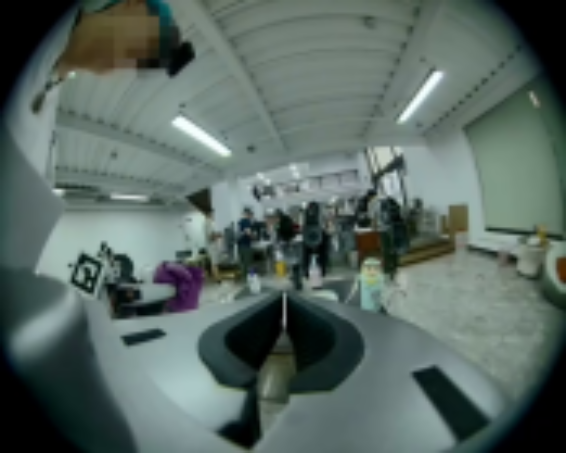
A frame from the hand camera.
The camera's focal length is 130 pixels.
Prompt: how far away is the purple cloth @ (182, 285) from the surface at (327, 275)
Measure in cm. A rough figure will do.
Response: About 268 centimeters.

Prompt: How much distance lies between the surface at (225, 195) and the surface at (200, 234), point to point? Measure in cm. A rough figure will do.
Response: About 211 centimeters.

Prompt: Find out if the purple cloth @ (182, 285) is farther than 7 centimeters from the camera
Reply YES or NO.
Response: YES.

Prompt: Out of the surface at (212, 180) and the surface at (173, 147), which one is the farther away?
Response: The surface at (212, 180).

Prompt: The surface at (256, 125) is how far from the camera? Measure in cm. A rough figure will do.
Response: About 196 centimeters.

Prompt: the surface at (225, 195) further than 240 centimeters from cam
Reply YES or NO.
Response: YES.

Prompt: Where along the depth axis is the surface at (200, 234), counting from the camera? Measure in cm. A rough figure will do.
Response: About 450 centimeters.

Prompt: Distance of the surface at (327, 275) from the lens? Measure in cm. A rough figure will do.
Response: About 250 centimeters.

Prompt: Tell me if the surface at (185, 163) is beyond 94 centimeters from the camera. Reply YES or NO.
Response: YES.

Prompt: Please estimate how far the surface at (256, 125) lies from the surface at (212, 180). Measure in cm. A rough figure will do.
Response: About 230 centimeters.

